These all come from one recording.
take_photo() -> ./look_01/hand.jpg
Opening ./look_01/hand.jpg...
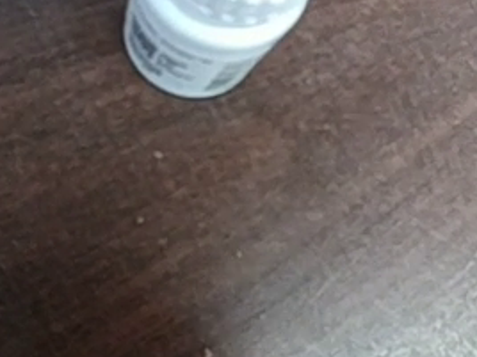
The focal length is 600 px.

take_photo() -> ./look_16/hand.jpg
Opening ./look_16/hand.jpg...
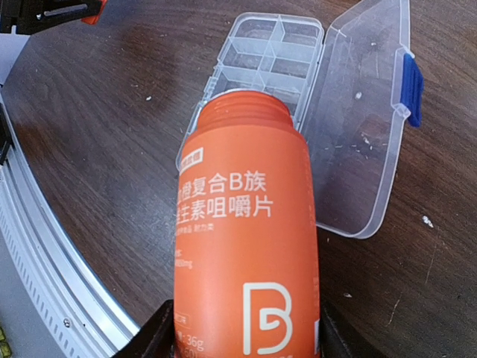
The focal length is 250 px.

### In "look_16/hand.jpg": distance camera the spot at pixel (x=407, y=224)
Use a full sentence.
Measured from the camera, the spot at pixel (x=407, y=224) is 12.4 cm away.

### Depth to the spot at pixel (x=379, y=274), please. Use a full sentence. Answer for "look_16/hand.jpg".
The spot at pixel (x=379, y=274) has a depth from the camera of 12.4 cm.

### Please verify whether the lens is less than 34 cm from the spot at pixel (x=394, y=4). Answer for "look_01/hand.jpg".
Yes.

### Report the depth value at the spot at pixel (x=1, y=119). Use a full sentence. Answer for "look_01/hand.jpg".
From the lens, the spot at pixel (x=1, y=119) is about 12.9 cm away.

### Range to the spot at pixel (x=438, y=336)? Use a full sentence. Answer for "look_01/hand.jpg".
Measured from the camera, the spot at pixel (x=438, y=336) is 15.0 cm away.

